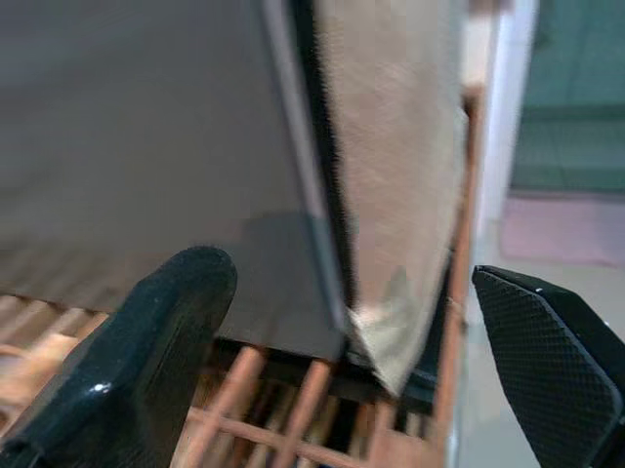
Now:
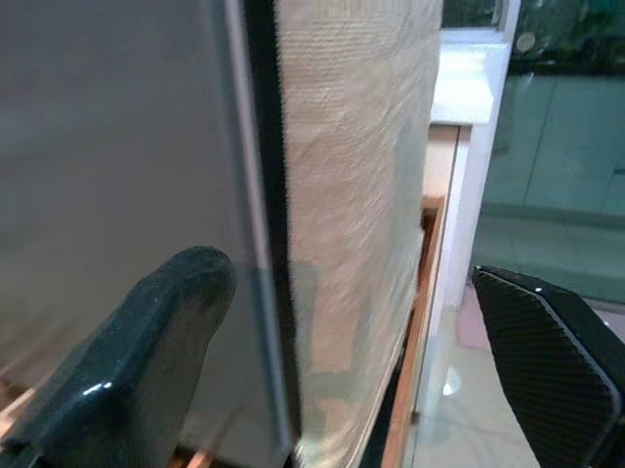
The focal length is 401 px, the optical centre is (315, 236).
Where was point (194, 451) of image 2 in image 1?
[242, 344]
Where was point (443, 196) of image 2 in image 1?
[484, 85]
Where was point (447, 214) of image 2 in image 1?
[490, 105]
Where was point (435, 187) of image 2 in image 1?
[474, 74]
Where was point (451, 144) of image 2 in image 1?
[492, 18]
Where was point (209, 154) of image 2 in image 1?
out of view
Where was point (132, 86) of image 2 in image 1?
out of view
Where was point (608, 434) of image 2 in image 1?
on the gripper
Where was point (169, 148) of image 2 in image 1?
out of view
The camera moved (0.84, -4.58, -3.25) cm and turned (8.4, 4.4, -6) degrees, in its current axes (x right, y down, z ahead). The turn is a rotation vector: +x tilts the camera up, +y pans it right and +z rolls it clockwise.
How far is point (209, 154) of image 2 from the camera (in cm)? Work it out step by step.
In image 1: out of view, so can't triangulate
Estimated depth ≈ 15.1 cm
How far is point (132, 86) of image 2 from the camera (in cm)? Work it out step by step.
In image 1: out of view, so can't triangulate
Estimated depth ≈ 14.6 cm
